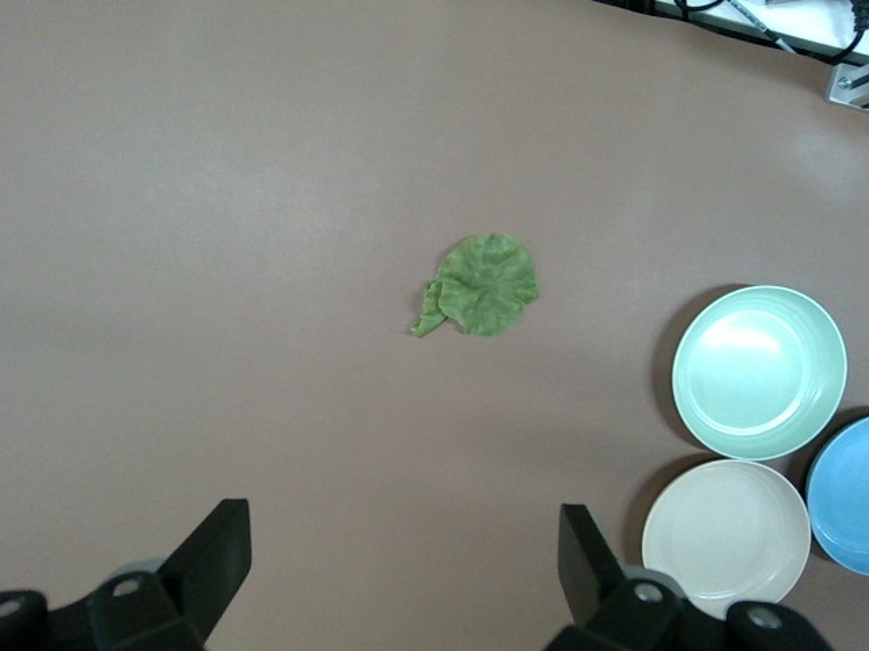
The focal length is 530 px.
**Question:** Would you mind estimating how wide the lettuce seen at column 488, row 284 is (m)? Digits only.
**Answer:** 0.125

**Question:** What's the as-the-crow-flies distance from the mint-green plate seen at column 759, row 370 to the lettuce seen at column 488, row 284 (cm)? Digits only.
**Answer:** 32.9

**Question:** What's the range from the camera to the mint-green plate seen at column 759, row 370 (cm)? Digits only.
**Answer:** 59.9

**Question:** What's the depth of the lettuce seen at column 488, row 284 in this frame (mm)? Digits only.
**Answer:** 581

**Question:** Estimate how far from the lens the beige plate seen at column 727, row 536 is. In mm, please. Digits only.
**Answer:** 617

